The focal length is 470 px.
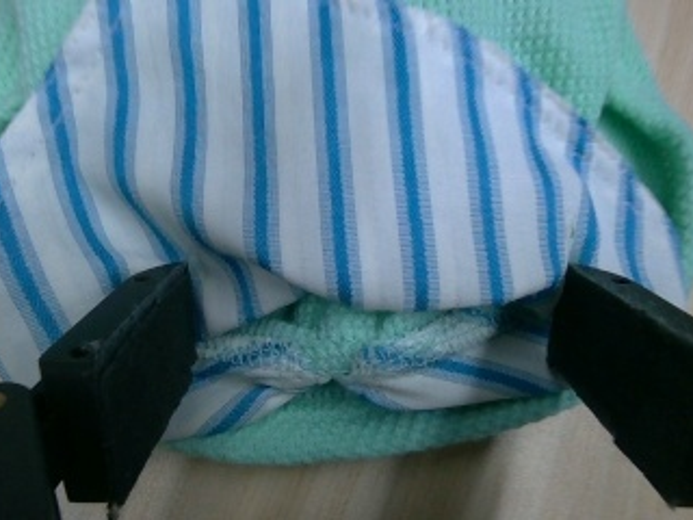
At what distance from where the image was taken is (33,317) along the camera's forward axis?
0.278ft

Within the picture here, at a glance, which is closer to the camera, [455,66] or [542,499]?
[455,66]

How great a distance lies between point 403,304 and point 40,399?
0.06m

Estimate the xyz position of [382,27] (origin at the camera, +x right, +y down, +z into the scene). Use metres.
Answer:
(0.006, -0.042, 0.085)

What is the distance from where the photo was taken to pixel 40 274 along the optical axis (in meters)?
0.08

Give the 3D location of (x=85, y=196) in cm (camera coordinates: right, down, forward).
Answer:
(-4.9, -1.2, 8.6)

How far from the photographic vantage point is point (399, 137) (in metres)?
0.08

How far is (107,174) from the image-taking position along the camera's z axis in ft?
0.28

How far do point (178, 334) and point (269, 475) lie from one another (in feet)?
0.14

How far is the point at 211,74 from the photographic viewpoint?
0.281 ft

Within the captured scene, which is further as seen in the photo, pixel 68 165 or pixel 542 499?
pixel 542 499

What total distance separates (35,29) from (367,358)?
0.320ft

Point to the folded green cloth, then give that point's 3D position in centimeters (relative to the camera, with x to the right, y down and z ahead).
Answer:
(566, 55), at (4.7, -4.4, 10.2)

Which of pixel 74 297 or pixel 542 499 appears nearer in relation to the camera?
pixel 74 297

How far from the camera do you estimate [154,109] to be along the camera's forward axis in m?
0.09

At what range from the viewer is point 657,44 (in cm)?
14.3

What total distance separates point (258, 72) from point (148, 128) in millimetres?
23

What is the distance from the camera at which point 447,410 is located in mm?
94
